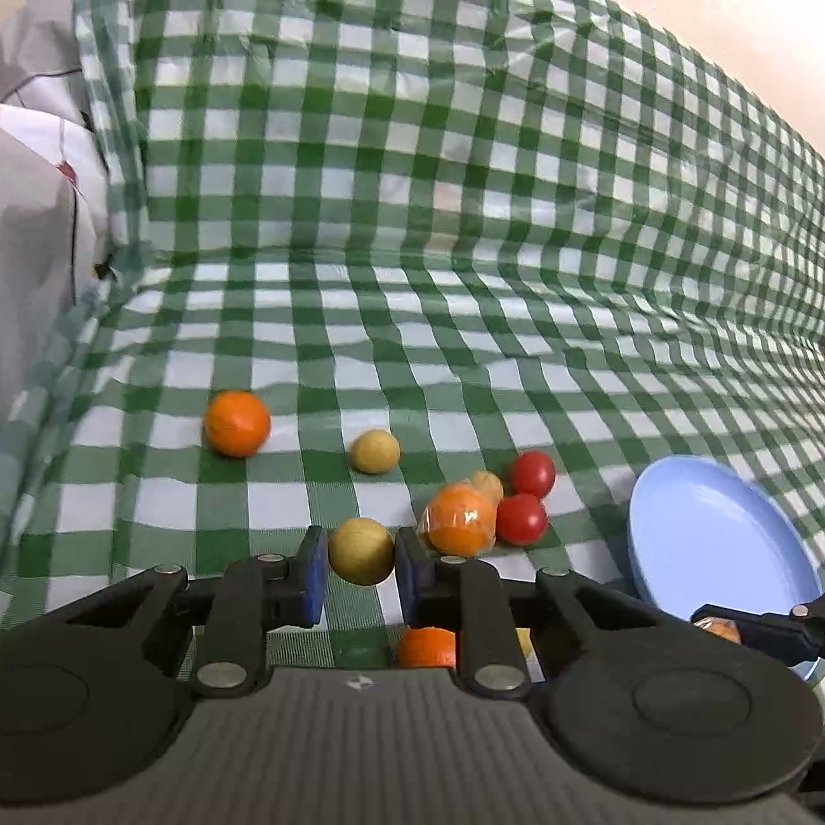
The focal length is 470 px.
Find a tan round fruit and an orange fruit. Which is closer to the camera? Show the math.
Tan round fruit: pixel (360, 548), depth ≈ 13.5 cm
Orange fruit: pixel (237, 419), depth ≈ 26.3 cm
Compare the depths: 13.5 < 26.3
Closer: tan round fruit
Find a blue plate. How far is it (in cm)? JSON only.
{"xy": [709, 539], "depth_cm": 27.3}
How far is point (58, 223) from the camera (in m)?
0.276
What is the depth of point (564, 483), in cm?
30.9
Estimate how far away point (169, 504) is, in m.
0.238
